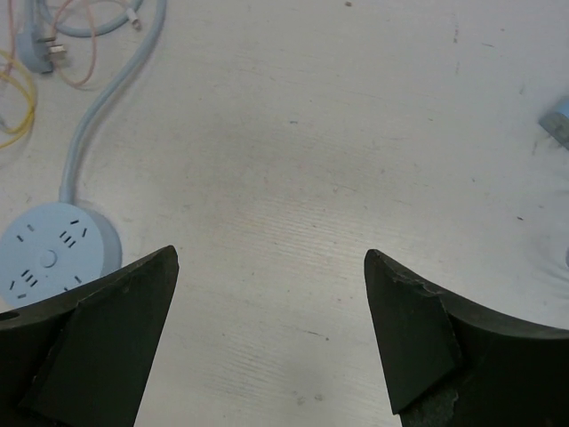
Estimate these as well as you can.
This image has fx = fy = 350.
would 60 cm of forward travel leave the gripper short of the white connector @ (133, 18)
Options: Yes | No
No
